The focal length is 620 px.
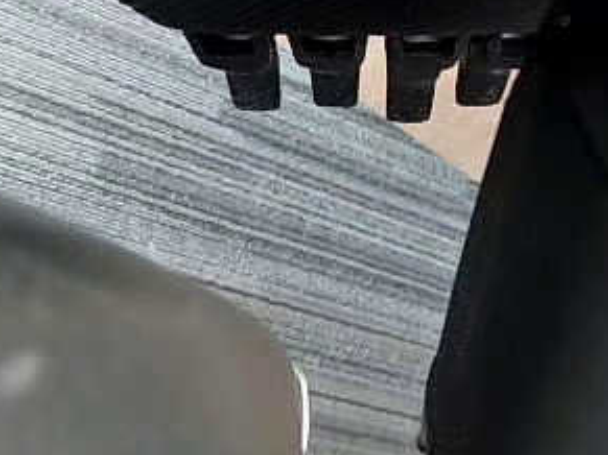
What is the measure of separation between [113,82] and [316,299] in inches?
9.40

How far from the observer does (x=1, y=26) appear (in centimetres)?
48.9

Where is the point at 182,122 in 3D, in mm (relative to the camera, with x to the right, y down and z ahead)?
(-98, -87, 520)

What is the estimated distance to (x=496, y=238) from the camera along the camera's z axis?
5.9 centimetres

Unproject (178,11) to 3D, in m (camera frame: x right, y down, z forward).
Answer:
(-0.015, -0.026, 0.077)

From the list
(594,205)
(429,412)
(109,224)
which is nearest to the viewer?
(594,205)

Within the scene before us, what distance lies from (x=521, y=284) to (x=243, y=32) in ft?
0.170

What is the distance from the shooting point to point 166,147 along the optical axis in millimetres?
513

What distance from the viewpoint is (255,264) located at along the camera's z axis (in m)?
0.519

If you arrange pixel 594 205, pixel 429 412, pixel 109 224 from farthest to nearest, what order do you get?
pixel 109 224, pixel 429 412, pixel 594 205

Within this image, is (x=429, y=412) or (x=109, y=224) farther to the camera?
(x=109, y=224)

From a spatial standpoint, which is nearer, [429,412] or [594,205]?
[594,205]

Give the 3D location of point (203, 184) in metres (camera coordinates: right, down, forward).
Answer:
(-0.081, -0.036, 0.517)

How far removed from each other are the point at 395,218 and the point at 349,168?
63 mm

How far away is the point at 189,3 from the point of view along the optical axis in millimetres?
73

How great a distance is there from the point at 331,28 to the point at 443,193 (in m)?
0.527

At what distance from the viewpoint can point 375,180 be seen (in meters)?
0.567

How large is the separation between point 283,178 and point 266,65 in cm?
39.5

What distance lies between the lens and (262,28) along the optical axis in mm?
82

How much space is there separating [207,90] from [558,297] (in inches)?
19.93

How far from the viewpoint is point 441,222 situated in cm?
58.3

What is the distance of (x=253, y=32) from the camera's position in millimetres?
84
